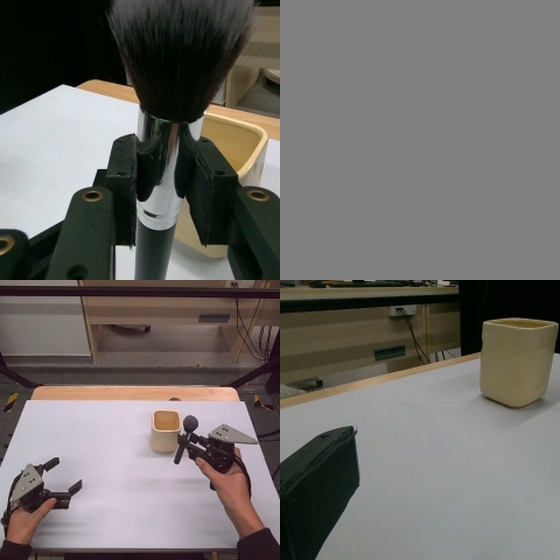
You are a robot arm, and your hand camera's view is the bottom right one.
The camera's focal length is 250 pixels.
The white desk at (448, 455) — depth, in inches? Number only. 10.1
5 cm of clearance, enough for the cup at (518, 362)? no
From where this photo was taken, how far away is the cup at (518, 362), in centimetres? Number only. 31.5
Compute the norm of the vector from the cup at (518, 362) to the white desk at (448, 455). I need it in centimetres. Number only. 15.0
